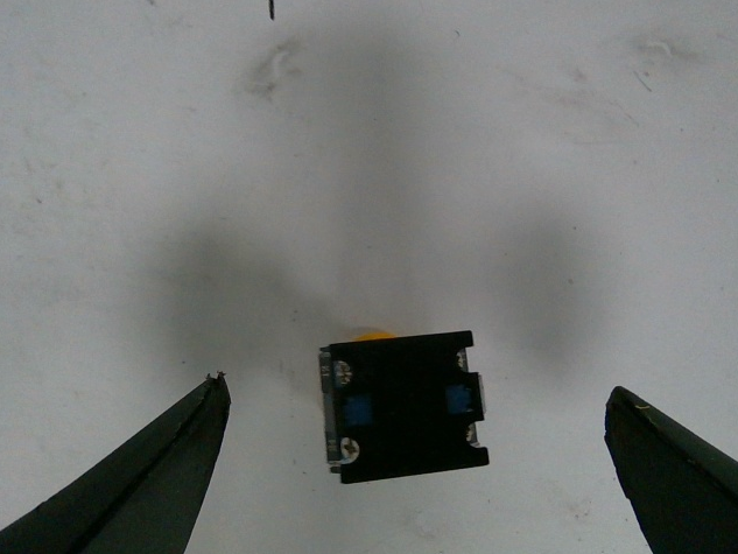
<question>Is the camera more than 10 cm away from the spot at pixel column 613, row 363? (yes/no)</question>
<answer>Yes</answer>
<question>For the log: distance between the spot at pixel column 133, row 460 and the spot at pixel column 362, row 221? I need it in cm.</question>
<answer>13.2 cm</answer>
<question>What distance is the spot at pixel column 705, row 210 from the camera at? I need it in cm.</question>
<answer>20.5 cm</answer>
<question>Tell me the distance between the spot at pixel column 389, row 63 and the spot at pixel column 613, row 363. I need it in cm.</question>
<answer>15.8 cm</answer>
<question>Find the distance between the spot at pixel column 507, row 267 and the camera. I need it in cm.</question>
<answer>19.2 cm</answer>
